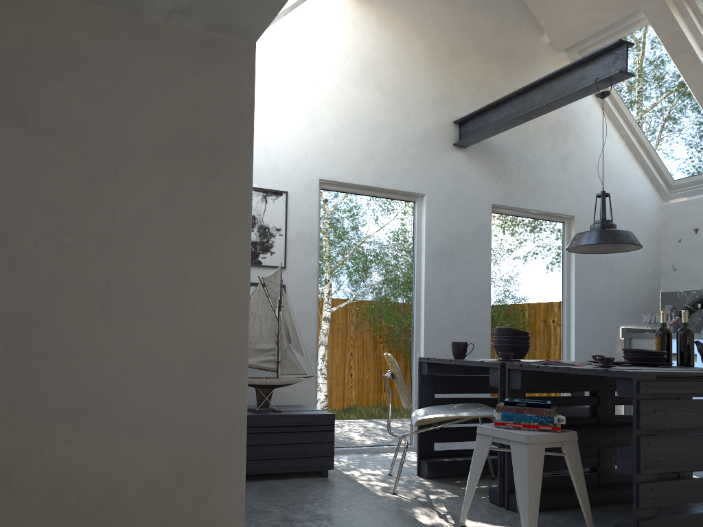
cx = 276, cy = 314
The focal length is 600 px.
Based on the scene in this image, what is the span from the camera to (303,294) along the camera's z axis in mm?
4544

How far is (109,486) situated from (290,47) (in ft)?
11.9

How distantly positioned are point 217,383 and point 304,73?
3088 mm

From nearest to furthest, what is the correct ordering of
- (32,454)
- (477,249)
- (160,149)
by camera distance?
(32,454), (160,149), (477,249)

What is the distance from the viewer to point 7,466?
212 centimetres

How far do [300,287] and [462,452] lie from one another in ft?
5.38

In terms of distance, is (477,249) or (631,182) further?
(631,182)

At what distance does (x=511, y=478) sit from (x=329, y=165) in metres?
2.62

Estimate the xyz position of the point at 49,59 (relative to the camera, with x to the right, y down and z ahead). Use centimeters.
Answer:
(-83, -94, 221)

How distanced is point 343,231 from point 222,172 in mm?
2464

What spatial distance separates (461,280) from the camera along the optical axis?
510 centimetres

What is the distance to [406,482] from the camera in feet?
12.5

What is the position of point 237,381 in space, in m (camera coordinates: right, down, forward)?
(-0.16, 0.27, 2.45)

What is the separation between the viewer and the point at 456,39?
16.9 ft

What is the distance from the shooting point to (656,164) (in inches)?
233

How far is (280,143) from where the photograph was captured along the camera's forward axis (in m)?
4.51

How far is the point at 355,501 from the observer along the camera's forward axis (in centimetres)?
331

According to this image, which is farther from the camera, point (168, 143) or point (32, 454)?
point (168, 143)

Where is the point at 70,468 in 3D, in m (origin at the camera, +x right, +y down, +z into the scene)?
(-0.76, 0.56, 2.20)

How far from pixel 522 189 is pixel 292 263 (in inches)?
94.3

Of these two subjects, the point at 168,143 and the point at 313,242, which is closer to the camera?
the point at 168,143

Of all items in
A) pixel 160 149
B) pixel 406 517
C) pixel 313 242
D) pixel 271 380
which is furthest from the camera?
pixel 313 242

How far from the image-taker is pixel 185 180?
2394mm
